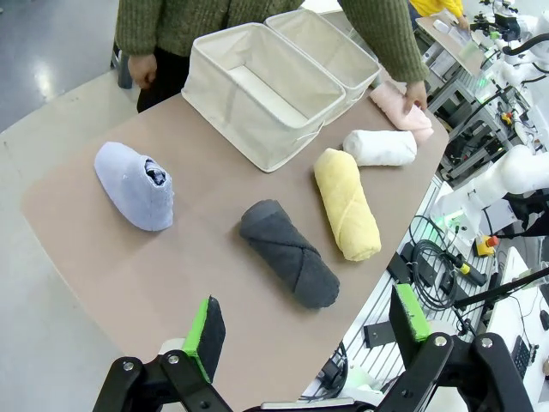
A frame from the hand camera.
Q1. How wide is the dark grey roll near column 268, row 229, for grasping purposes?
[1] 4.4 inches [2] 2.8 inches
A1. [2] 2.8 inches

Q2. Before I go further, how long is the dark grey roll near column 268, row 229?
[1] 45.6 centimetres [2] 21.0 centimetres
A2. [2] 21.0 centimetres

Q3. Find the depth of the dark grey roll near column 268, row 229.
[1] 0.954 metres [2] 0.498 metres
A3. [2] 0.498 metres

